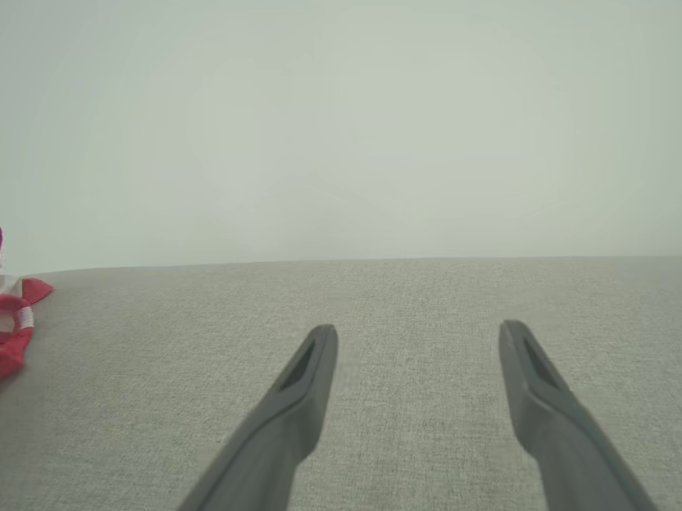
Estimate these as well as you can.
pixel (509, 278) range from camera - 33.7 centimeters
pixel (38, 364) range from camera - 33.1 centimeters
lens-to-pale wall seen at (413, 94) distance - 51.4 centimeters
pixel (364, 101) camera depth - 53.8 centimeters
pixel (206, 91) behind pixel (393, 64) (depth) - 9.4 centimeters
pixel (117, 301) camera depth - 41.9 centimeters
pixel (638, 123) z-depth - 43.3 centimeters
